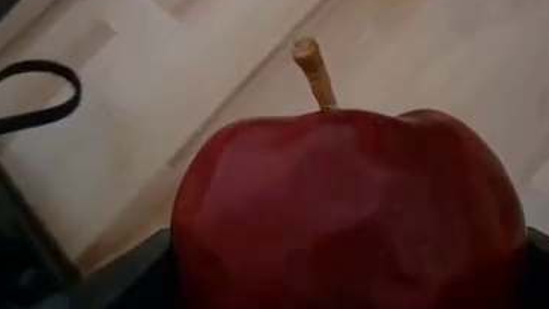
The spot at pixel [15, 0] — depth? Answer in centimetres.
I'd say 33.6 centimetres.

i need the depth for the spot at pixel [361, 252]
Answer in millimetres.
Looks like 76 millimetres.

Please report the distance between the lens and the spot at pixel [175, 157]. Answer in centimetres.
Around 26.1 centimetres.

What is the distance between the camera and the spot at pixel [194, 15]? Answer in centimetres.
It's 28.7 centimetres away.

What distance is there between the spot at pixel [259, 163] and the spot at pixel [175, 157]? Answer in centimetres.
About 18.2 centimetres, straight-line.

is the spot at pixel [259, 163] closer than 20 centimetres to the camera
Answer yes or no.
yes

